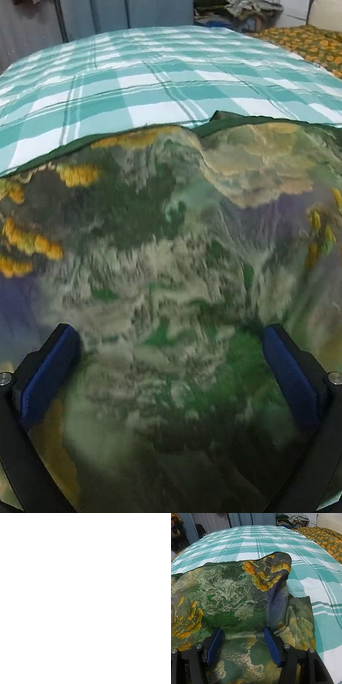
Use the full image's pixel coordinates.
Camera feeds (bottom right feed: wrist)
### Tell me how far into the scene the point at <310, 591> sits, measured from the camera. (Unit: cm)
It's 17.8 cm away.

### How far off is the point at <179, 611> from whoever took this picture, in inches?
I'd estimate 4.1 in.

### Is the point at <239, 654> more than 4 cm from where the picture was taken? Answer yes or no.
yes

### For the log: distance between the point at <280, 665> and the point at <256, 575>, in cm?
Roughly 13.0 cm.

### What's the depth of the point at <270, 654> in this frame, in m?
About 0.084 m from the camera.

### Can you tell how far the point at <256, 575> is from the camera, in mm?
It's about 148 mm away.

